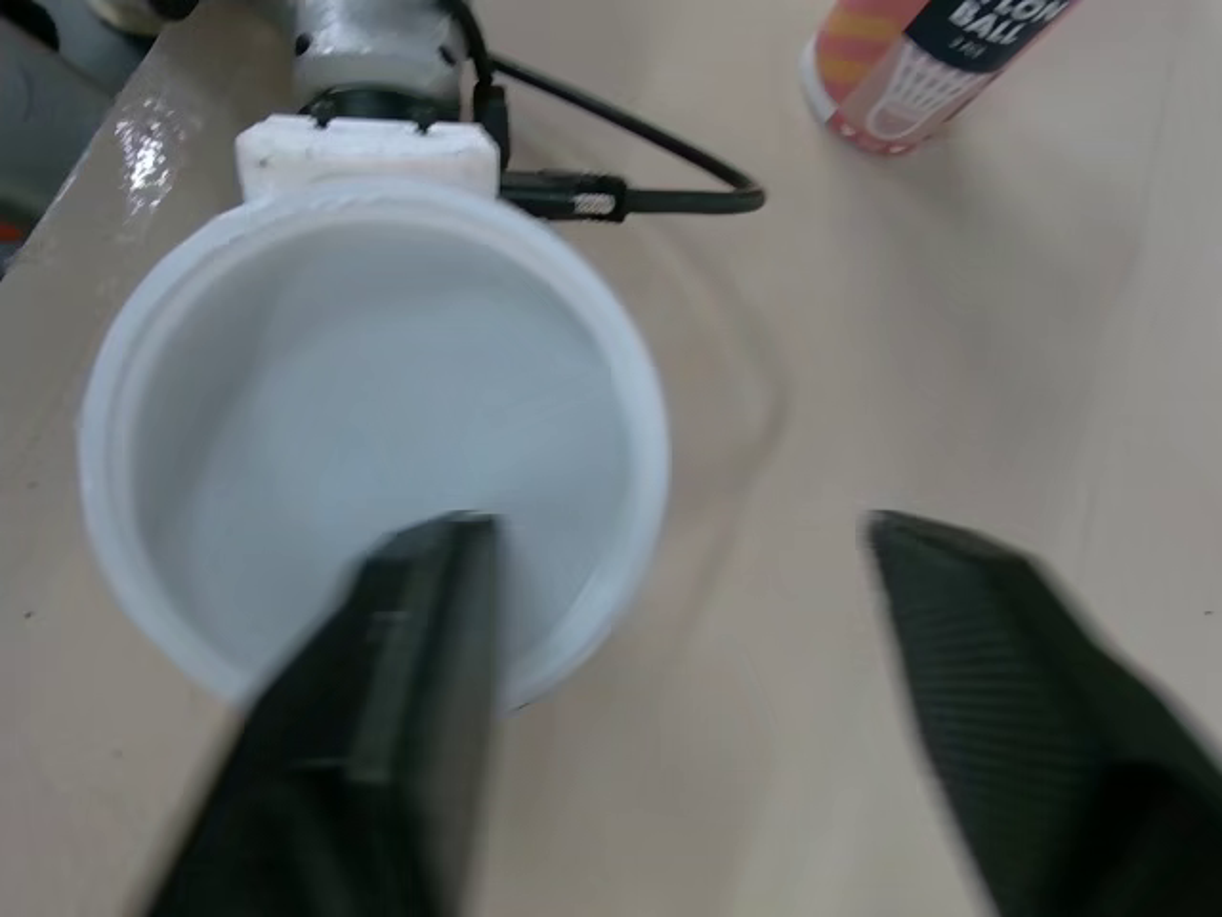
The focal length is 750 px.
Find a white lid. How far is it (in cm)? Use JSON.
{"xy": [375, 505], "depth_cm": 10.3}
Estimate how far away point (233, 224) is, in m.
0.084
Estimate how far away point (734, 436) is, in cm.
25.1
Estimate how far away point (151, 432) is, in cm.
8.7
